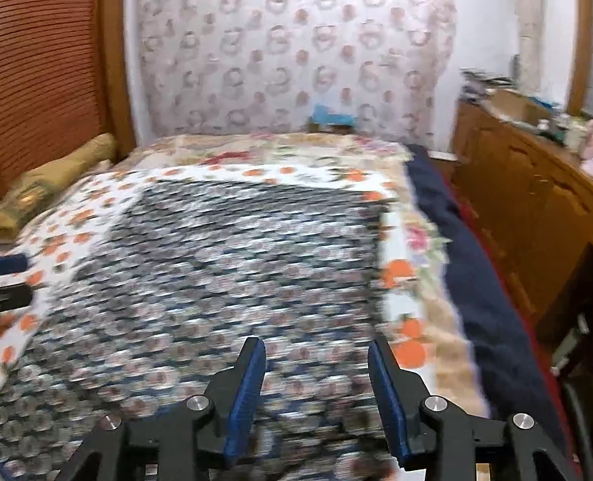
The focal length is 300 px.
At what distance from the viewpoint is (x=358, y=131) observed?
1914mm

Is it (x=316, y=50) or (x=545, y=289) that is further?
(x=316, y=50)

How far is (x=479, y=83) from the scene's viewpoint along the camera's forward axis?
5.325 ft

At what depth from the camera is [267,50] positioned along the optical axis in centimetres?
168.3

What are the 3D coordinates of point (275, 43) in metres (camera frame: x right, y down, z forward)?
(-0.149, -1.263, 1.658)

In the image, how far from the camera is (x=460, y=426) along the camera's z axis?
0.057 m

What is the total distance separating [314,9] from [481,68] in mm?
1184

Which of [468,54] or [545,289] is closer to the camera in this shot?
[545,289]

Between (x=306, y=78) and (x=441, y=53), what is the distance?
928 millimetres

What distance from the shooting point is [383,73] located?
1709mm

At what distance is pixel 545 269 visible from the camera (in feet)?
2.842

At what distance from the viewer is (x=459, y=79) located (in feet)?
5.424

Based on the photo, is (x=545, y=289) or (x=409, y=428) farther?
(x=545, y=289)

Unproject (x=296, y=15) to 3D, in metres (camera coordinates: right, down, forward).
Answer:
(-0.018, -1.434, 1.551)

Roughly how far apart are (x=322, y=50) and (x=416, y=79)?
2.075ft

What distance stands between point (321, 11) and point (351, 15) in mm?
191

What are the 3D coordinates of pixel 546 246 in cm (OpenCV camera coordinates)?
(94.3, 0.0, 87.4)

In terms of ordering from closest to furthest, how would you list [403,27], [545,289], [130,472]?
[130,472] → [545,289] → [403,27]

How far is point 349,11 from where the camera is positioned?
1517mm

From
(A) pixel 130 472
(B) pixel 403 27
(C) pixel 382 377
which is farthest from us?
(B) pixel 403 27

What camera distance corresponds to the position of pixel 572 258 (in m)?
0.725

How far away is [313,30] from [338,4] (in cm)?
25.0

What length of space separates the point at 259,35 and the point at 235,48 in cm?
17.3
